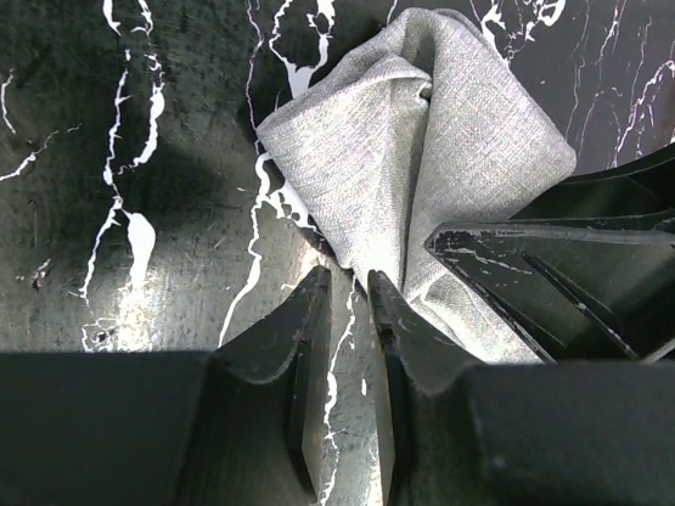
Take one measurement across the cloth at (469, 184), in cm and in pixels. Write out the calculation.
Actual size ≈ 9.8 cm
Opposite edges: (356, 274), (550, 122)
Apparent size = √((550 − 356)² + (274 − 122)²) = 246 px
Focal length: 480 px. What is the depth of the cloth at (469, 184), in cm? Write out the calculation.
Depth = focal length × actual size / apparent size = 480 × 9.8 / 246 = 19.1 cm
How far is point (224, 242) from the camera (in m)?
0.178
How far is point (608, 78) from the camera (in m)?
0.287
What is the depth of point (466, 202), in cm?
18.3
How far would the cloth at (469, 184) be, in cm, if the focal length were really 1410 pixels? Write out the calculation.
Depth = focal length × actual size / apparent size = 1410 × 9.8 / 246 = 56.2 cm
